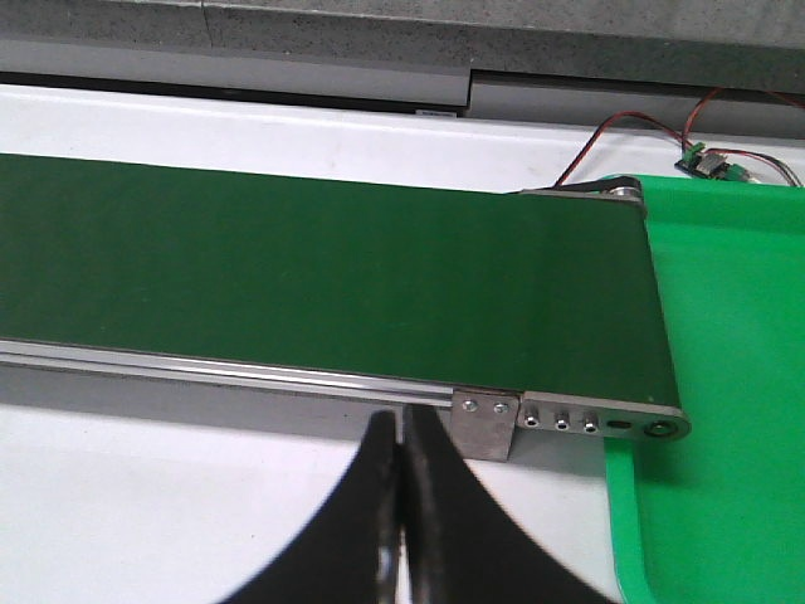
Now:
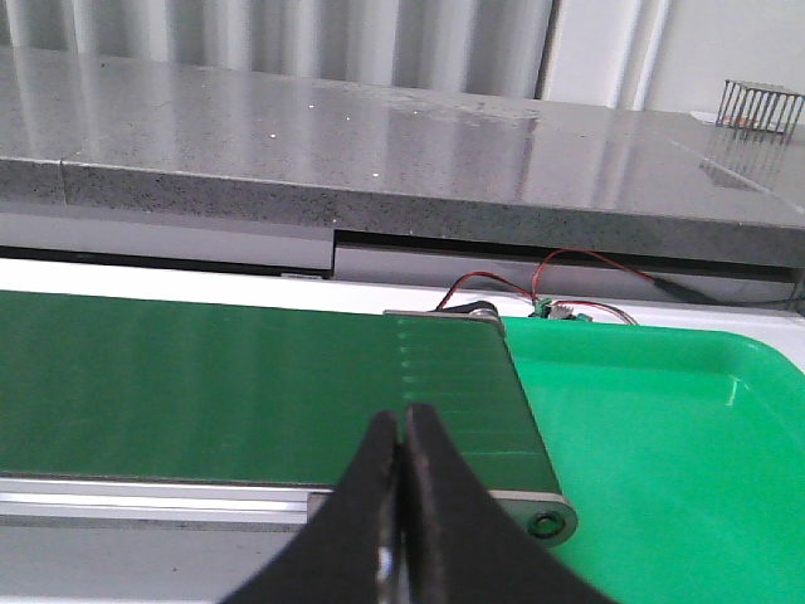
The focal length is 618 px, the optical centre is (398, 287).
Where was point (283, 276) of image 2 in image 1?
[418, 113]
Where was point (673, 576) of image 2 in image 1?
[773, 459]
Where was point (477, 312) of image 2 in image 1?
[619, 191]
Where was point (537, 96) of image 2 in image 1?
out of view
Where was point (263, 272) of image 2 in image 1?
[397, 108]
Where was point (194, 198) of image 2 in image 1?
[330, 38]
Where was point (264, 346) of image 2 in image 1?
[407, 231]
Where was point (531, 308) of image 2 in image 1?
[679, 153]
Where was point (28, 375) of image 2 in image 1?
[215, 259]
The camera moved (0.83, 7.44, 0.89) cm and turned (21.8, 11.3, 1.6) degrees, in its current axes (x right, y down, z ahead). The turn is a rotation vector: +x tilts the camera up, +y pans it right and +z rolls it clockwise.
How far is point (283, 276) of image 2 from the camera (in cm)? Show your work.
Same point in image 1: (418, 113)
Lens distortion: small
Corrected for the turn = (418, 113) rotated by (-21.8, -11.3, -1.6) degrees = (294, 354)
Parallax in y = 354 - 276 = 78 px
Pixels from centre = 354 - 287 = 67 px
Depth = (focal length * move down - pixels from centre * move ahead) / parallax = (618 * 7.44 - 67 * 0.89) / 78 = (4597.92 - 59.63) / 78 = 4538.29 / 78 = 58.2 cm
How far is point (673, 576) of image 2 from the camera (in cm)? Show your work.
Same point in image 1: (773, 459)
Lens distortion: small
Corrected for the turn = (773, 459) rotated by (-21.8, -11.3, -1.6) degrees = (683, 711)
Parallax in y = 711 - 576 = 135 px
Pixels from centre = 711 - 287 = 424 px
Depth = (focal length * move down - pixels from centre * move ahead) / parallax = (618 * 7.44 - 424 * 0.89) / 135 = (4597.92 - 377.36) / 135 = 4220.56 / 135 = 31.3 cm
